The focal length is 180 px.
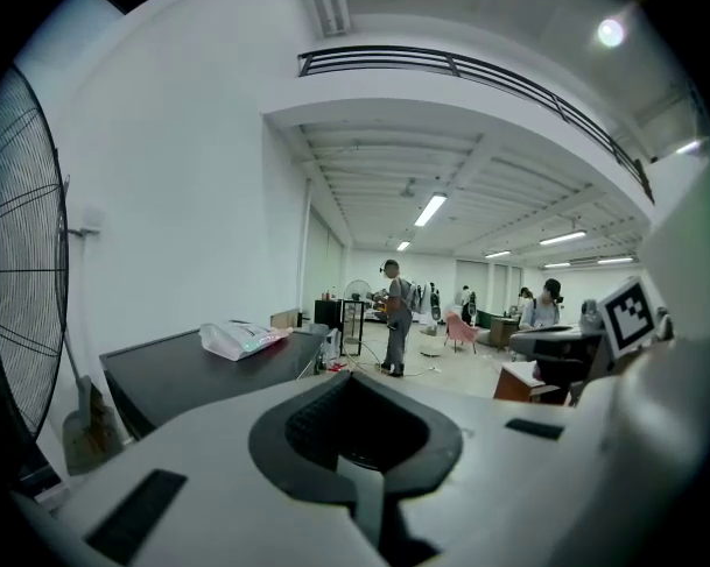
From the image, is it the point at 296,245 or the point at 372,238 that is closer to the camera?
the point at 296,245

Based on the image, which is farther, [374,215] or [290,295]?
[374,215]

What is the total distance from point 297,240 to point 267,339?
5.905 ft

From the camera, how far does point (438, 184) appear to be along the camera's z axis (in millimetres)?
2372

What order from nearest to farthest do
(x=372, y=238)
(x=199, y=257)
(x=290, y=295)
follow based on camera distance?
(x=199, y=257), (x=290, y=295), (x=372, y=238)

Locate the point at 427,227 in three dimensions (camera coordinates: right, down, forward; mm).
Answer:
(1876, -1450, 4303)

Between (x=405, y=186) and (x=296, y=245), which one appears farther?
(x=405, y=186)

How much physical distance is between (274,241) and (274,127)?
3.596ft

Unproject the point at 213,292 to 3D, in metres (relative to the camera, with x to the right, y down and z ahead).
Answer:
(-0.855, 0.056, 0.895)

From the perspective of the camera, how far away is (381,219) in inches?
163.67

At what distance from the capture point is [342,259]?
502.2 centimetres

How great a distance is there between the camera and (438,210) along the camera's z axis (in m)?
3.263

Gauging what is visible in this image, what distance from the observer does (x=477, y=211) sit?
2.984m

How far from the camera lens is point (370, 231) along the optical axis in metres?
4.717

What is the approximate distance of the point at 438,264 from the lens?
5006 mm

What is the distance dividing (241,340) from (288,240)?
5.371 ft

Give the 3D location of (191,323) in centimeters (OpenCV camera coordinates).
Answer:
(-87.8, 21.4, 72.8)

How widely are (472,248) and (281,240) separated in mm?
5447

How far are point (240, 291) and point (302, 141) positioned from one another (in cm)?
174.0

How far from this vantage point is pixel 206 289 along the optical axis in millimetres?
839

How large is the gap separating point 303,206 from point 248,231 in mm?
1182

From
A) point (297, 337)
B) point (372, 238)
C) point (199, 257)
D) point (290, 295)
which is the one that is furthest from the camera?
point (372, 238)

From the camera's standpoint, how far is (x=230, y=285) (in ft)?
3.389
